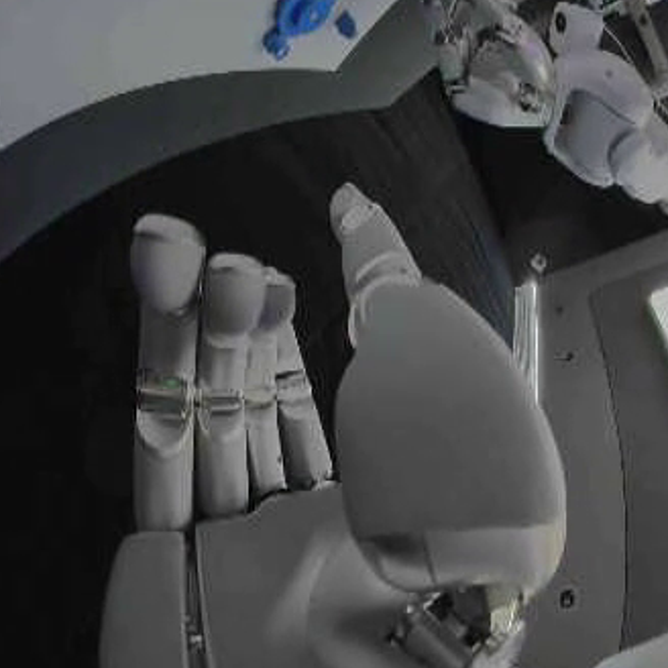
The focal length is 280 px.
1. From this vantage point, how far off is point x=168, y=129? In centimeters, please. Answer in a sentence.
Along the camera's viewing axis, point x=168, y=129 is 22 cm out.
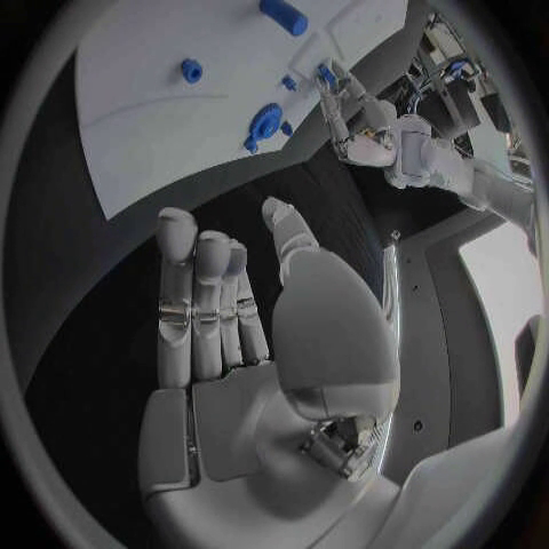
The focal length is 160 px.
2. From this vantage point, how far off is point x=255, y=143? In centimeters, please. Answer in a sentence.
Along the camera's viewing axis, point x=255, y=143 is 23 cm out.
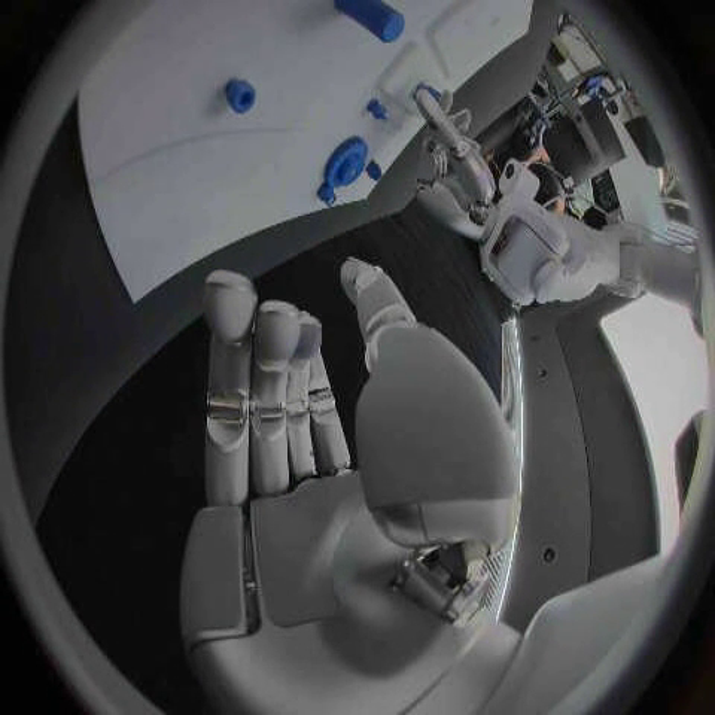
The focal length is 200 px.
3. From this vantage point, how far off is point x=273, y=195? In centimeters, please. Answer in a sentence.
Along the camera's viewing axis, point x=273, y=195 is 17 cm out.
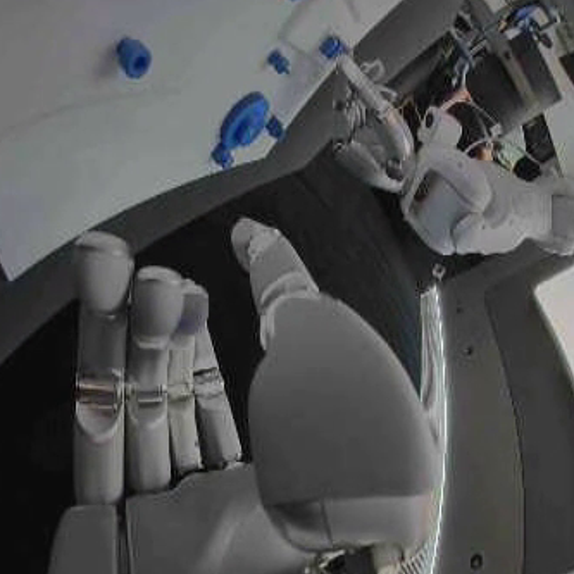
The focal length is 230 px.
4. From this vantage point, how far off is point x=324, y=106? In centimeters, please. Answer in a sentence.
Along the camera's viewing axis, point x=324, y=106 is 43 cm out.
